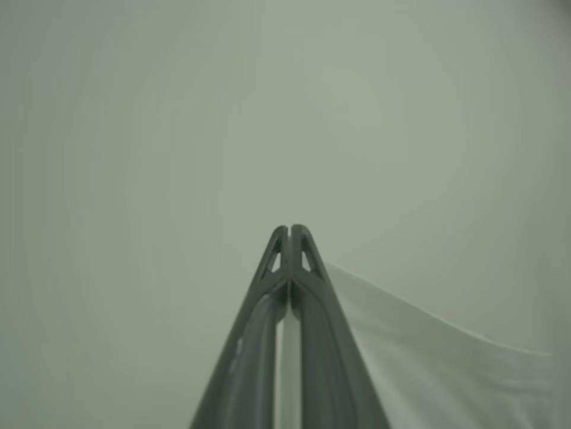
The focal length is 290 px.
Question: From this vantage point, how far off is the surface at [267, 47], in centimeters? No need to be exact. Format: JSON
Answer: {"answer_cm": 46}

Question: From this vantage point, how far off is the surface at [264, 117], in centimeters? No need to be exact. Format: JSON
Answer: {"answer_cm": 41}

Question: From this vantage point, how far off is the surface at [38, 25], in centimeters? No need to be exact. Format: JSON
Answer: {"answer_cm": 36}

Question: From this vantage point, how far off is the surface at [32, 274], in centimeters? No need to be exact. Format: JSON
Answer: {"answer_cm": 31}

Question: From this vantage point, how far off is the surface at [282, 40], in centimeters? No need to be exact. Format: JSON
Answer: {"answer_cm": 48}

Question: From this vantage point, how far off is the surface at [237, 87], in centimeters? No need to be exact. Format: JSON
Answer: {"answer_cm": 42}

